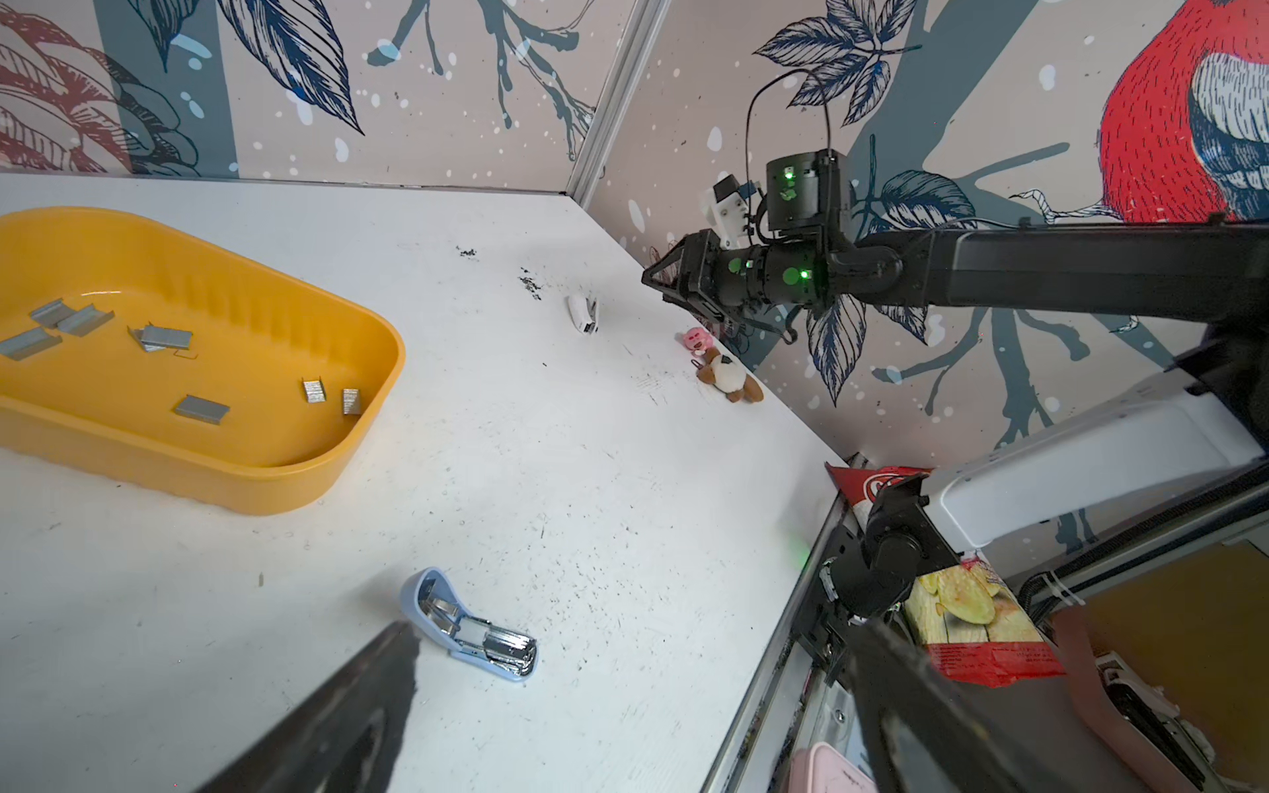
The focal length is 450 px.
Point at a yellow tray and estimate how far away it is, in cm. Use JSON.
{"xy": [284, 334], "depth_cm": 37.7}
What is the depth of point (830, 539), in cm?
56.4
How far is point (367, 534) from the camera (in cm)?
32.2
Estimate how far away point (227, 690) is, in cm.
23.9
